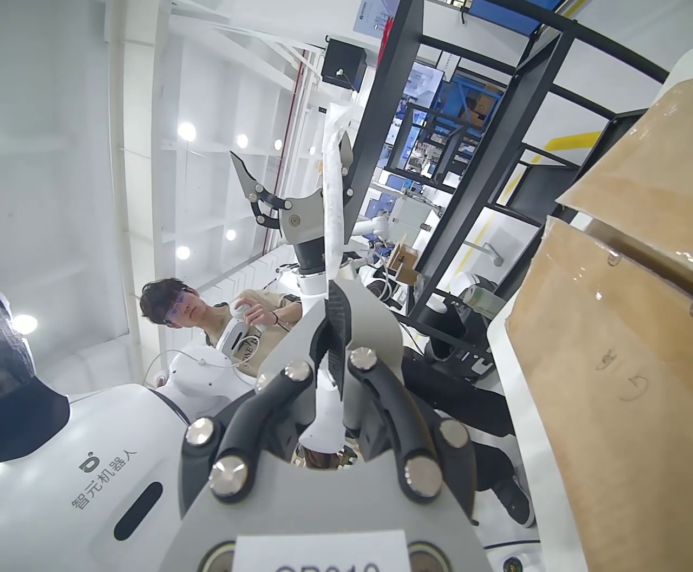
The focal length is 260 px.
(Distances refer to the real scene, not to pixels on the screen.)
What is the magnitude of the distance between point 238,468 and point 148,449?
38.8 centimetres

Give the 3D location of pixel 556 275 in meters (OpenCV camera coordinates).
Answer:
(0.178, -0.009, 0.204)

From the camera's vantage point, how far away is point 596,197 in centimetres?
17.3

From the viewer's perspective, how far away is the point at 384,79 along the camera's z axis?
0.58 meters

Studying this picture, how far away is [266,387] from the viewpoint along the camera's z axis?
0.257 feet

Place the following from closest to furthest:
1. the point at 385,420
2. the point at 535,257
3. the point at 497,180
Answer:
1. the point at 385,420
2. the point at 535,257
3. the point at 497,180

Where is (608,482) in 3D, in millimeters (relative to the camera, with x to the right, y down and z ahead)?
(135, 96, 115)

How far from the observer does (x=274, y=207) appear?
285mm

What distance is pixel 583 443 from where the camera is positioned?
0.14m

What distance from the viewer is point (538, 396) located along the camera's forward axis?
18.9 centimetres

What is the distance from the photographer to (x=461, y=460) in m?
0.06

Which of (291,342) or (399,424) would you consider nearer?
(399,424)

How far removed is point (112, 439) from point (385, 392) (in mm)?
417

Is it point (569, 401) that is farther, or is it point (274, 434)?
point (569, 401)

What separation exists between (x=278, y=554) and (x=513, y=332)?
27.1cm

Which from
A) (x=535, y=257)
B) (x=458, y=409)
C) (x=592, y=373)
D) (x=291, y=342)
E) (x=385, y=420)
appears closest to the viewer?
(x=385, y=420)

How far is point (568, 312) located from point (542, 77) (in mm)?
606

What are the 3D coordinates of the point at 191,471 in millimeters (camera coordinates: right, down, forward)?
(-35, 44, 62)

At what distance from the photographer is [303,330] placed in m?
0.10

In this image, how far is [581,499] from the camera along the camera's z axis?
126 millimetres

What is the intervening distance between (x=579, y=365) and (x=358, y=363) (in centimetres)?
17.2

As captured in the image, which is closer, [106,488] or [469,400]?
[106,488]

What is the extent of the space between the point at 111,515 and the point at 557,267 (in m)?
0.51
